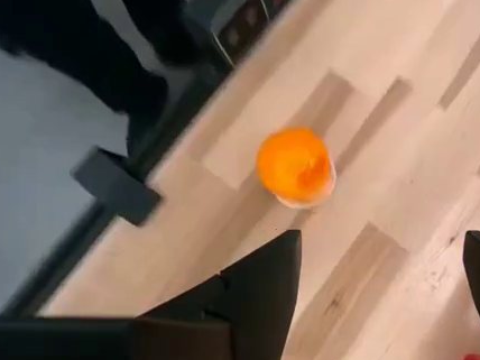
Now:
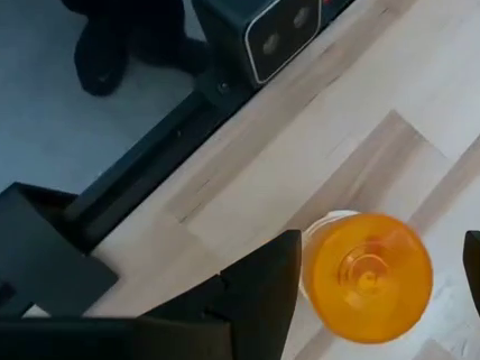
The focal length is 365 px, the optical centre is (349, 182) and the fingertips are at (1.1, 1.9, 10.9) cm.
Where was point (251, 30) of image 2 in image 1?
[218, 31]
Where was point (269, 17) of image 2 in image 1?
[227, 20]
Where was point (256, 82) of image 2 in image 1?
[229, 63]
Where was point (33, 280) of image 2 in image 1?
[115, 202]
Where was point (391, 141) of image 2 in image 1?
[331, 92]
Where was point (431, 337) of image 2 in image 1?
[367, 219]
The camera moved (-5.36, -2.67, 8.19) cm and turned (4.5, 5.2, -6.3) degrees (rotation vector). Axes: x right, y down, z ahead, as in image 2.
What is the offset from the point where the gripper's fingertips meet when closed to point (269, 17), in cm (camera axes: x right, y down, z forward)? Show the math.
Match in image 1: (227, 20)
Lens distortion: small
Corrected for the turn = (227, 20) rotated by (-4.5, -5.2, 6.3) degrees = (211, 35)
Shift in x = 211 - 269 = -58 px
Pixels from centre = 211 - 349 = -138 px
Depth = (focal length * move right - pixels from centre * move ahead) / shift = (365 * (-5.36) - (-138) * 8.19) / (-58) = (-1956.4 - (-1130.22)) / (-58) = -826.18 / (-58) = 14.2 cm
Right of the camera = (x - centre x) * depth / focal length = (269 - 349) * 14.2 / 365 = -3.1 cm
Down from the camera = (y - centre y) * depth / focal length = (17 - 182) * 14.2 / 365 = -6.4 cm
From the fingertips = (right, down, depth) - fingertips = (-3.1, -6.4, 14.2) - (1.1, 1.9, 10.9) = (-4.2, -8.3, 3.3) cm
If I closed now, would that point be between the fingertips? no
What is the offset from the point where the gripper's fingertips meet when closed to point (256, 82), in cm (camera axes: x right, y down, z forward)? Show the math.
Match in image 1: (229, 63)
Lens distortion: small
Corrected for the turn = (229, 63) rotated by (-4.5, -5.2, 6.3) degrees = (207, 76)
Shift in x = 207 - 256 = -49 px
Pixels from centre = 207 - 349 = -142 px
Depth = (focal length * move right - pixels from centre * move ahead) / shift = (365 * (-5.36) - (-142) * 8.19) / (-49) = (-1956.4 - (-1162.98)) / (-49) = -793.42 / (-49) = 16.2 cm
Right of the camera = (x - centre x) * depth / focal length = (256 - 349) * 16.2 / 365 = -4.1 cm
Down from the camera = (y - centre y) * depth / focal length = (82 - 182) * 16.2 / 365 = -4.4 cm
From the fingertips = (right, down, depth) - fingertips = (-4.1, -4.4, 16.2) - (1.1, 1.9, 10.9) = (-5.2, -6.3, 5.3) cm
If I closed now, would that point be between the fingertips? no
